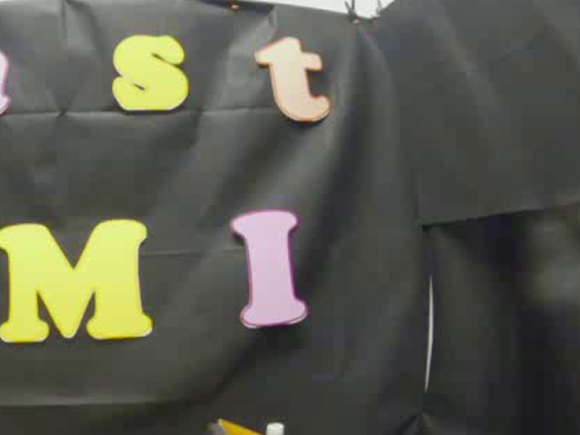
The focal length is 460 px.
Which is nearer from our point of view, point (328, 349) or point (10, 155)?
point (10, 155)

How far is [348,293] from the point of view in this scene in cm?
119.3

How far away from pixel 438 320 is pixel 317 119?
0.72 metres

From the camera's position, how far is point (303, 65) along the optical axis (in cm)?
134.0

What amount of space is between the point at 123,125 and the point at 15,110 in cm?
28.5

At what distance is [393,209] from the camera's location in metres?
1.30

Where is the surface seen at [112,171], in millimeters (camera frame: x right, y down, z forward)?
(-428, -134, 1031)

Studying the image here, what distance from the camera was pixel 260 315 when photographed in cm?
109.1

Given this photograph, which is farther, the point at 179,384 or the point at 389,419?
the point at 389,419

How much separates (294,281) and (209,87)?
0.63 m

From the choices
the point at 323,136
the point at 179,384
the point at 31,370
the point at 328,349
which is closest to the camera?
the point at 31,370

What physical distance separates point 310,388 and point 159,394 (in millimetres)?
396

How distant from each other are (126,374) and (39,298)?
11.65 inches

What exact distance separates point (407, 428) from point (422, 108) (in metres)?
1.04

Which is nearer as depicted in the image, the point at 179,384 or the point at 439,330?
the point at 179,384

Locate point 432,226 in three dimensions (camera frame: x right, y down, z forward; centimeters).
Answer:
(43.5, 1.9, 127.9)

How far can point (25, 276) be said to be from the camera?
2.917 feet

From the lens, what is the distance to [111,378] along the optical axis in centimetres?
91.5

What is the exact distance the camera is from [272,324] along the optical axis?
43.22 inches

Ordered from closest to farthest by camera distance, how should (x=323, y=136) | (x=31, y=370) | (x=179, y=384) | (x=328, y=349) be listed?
1. (x=31, y=370)
2. (x=179, y=384)
3. (x=328, y=349)
4. (x=323, y=136)

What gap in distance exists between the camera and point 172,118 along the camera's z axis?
44.28 inches

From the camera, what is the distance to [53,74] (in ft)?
3.31

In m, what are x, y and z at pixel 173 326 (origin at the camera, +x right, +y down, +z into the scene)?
(-0.267, 0.293, 1.005)
